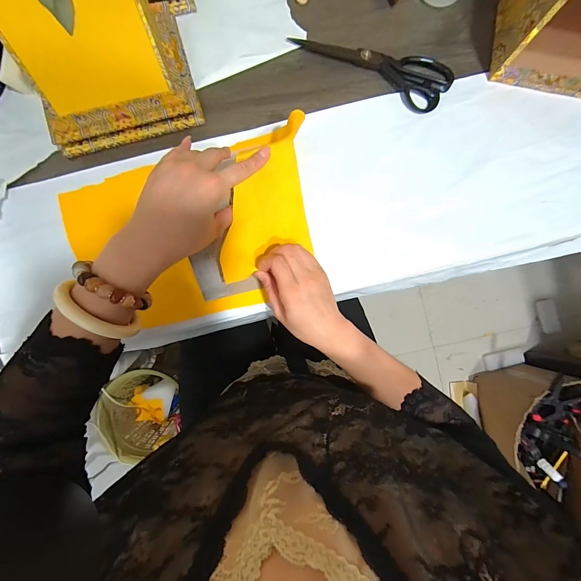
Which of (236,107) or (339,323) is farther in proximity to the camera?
(236,107)

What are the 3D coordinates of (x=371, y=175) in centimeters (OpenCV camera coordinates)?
(13.8, -19.5, 48.6)

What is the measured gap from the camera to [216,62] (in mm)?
421

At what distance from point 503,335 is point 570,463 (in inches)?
17.86

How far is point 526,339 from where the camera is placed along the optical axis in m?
1.134

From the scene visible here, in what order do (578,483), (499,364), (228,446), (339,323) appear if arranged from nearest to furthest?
(228,446), (339,323), (578,483), (499,364)

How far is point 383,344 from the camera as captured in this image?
1.151 metres

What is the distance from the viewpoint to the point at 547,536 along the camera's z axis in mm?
178

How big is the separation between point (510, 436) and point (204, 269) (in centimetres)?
112.3

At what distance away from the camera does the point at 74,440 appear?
292 millimetres

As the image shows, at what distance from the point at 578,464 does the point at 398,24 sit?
1.154 meters

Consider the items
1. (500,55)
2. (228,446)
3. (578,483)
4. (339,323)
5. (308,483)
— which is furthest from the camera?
(578,483)

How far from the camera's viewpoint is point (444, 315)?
1130mm

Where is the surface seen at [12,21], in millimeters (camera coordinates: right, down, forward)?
(-287, -278, 295)

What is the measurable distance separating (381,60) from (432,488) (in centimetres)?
53.7

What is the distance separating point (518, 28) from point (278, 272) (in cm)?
46.6

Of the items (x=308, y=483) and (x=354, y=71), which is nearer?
(x=308, y=483)

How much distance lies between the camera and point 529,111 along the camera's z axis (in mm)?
440

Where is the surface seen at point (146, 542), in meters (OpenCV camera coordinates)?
(-0.098, 0.172, 0.195)

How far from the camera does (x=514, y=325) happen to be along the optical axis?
1.143m

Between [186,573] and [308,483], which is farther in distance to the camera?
[308,483]

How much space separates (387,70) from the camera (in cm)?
42.8

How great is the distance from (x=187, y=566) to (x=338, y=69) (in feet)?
1.905
